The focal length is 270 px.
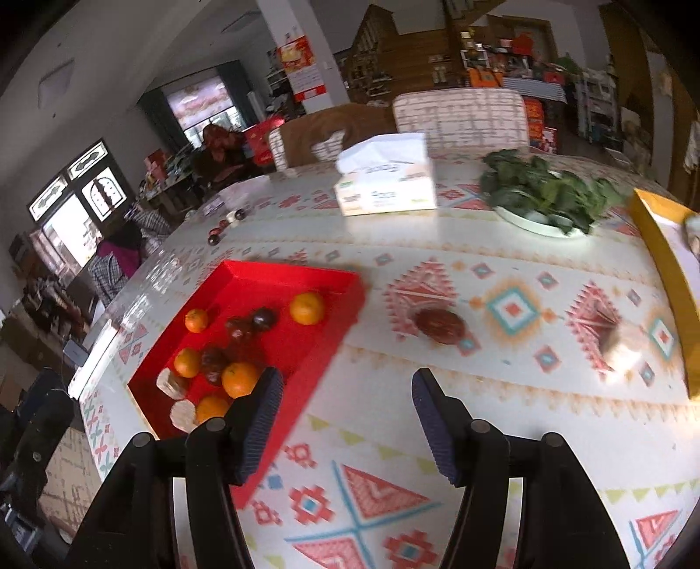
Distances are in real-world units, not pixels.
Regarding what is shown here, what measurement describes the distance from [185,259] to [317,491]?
0.564 meters

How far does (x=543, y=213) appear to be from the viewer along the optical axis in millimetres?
234

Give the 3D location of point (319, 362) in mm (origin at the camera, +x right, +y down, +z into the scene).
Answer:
(-22, 49, 213)

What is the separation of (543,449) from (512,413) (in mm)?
109

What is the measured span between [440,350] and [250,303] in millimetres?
233

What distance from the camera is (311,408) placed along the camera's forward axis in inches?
8.15

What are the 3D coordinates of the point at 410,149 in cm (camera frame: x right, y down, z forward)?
(8.7, -20.6, 31.4)

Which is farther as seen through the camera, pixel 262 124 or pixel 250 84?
pixel 250 84

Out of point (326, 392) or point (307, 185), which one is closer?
point (326, 392)

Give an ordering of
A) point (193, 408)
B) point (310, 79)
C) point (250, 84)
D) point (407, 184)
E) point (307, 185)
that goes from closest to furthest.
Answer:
point (193, 408)
point (407, 184)
point (307, 185)
point (310, 79)
point (250, 84)

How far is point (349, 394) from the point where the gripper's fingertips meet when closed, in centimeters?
8.5

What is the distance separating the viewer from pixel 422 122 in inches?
25.54

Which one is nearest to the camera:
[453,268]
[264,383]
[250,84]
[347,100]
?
[264,383]

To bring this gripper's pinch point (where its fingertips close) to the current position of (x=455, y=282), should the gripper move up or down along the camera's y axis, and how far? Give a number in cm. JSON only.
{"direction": "up", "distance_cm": 5.6}

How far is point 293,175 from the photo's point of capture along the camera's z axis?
0.665m

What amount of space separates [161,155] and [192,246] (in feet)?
13.385

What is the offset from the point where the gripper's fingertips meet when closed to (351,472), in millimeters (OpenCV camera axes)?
(3, 83, 32)

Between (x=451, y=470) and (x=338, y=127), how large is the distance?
92.7 cm

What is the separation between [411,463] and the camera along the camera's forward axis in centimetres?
15.4

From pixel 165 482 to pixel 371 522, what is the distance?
0.144m

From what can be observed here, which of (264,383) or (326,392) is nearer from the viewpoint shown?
(264,383)

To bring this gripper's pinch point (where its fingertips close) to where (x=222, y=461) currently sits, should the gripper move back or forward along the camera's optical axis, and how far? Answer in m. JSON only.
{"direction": "back", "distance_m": 0.072}

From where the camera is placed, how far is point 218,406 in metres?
0.202

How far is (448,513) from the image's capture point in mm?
121

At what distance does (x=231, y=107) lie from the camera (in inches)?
184.27

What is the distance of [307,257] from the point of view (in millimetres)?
355

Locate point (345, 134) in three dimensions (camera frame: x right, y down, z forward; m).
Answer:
(0.000, -0.543, 0.751)
